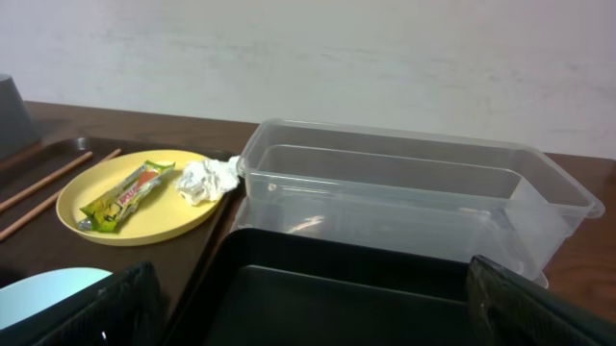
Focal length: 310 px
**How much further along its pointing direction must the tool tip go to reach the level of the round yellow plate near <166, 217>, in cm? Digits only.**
22.7

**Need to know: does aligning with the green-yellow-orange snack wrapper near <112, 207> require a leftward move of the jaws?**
Yes

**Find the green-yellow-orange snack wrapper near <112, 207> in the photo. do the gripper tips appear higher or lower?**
Lower

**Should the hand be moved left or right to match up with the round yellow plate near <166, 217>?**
left

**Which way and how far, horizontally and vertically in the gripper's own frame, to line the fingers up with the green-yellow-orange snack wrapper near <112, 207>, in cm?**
21.4 to the left, 10.6 down

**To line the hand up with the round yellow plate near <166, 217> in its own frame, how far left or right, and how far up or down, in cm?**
16.0 to the left, 12.4 down

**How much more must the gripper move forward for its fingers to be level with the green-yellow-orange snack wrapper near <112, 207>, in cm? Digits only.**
22.1

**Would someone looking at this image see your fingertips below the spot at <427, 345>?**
No

